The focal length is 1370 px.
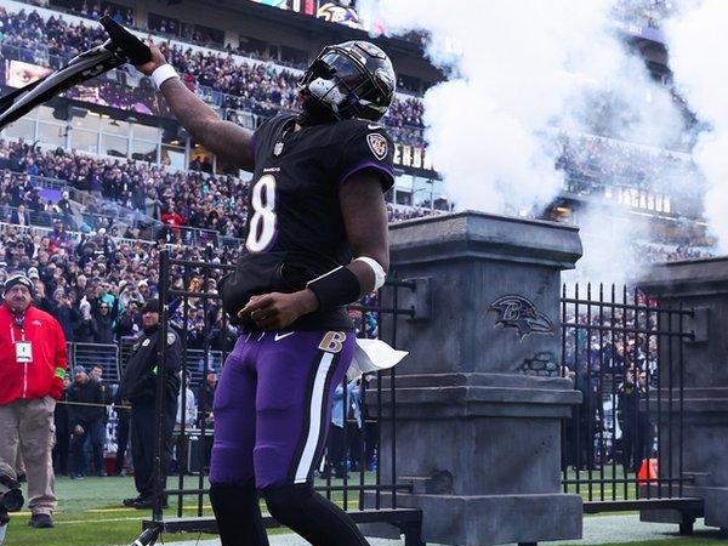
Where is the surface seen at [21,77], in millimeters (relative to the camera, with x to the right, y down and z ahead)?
(-8647, -4961, 35093)

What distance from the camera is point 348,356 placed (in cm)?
430

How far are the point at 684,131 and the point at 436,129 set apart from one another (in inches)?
340

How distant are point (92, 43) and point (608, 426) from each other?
2293 cm

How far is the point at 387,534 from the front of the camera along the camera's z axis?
26.1ft

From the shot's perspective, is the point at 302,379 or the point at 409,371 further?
the point at 409,371

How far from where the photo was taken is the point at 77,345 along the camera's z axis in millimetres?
18656

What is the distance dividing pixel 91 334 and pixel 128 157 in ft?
61.5

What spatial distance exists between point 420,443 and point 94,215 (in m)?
22.0

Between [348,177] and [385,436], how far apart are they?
4.22 meters

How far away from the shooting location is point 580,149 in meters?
37.6

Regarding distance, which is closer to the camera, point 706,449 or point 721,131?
point 706,449

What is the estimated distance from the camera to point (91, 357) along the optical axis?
18.9 meters

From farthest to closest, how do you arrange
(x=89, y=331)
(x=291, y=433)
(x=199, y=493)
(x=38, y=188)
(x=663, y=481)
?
1. (x=38, y=188)
2. (x=89, y=331)
3. (x=663, y=481)
4. (x=199, y=493)
5. (x=291, y=433)

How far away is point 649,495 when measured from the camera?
956cm

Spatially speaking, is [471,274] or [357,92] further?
[471,274]

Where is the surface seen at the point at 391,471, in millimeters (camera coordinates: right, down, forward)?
(163, 1172, 8106)

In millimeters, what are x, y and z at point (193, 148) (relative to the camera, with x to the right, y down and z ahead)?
(-5124, -3752, 41524)

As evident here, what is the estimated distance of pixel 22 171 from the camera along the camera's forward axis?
2905 centimetres

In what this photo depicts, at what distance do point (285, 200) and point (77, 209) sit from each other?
2548 centimetres

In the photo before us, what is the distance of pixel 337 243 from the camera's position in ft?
14.1

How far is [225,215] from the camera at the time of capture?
101 ft

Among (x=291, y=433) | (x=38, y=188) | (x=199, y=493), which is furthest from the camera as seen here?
(x=38, y=188)
